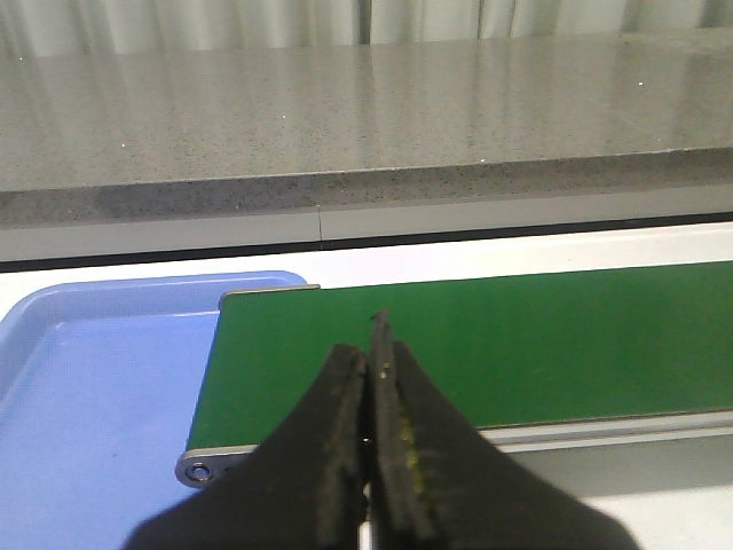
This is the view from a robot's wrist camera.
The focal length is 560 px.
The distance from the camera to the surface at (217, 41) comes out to 43.3 inches.
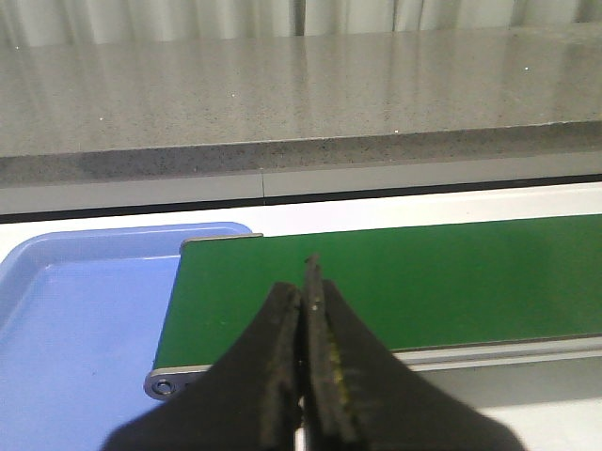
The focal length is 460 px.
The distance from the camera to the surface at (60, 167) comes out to 22.4 inches.
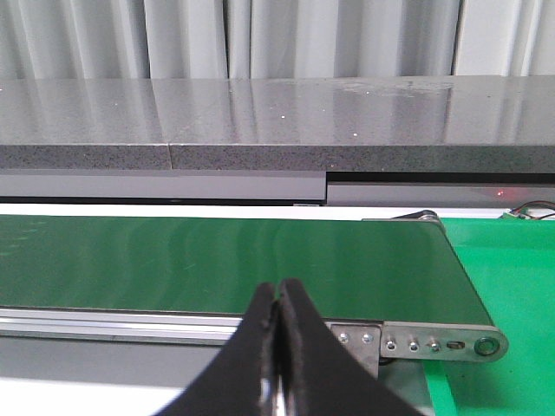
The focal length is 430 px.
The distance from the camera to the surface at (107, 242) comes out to 15.9 inches.
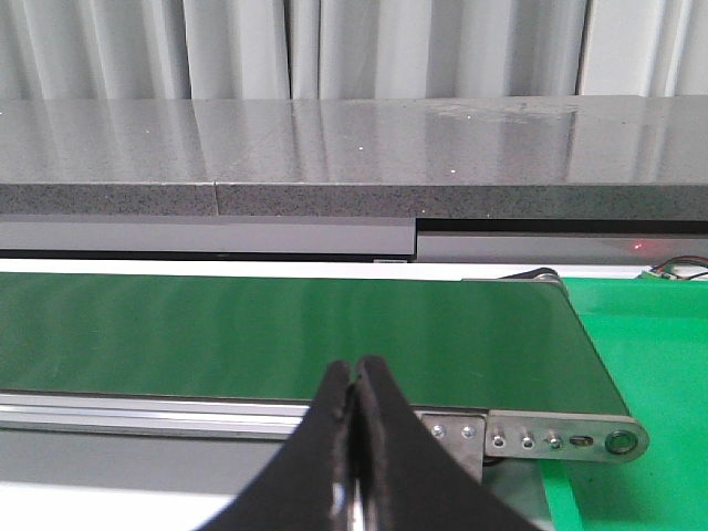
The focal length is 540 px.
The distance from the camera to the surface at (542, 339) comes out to 13.9 inches.
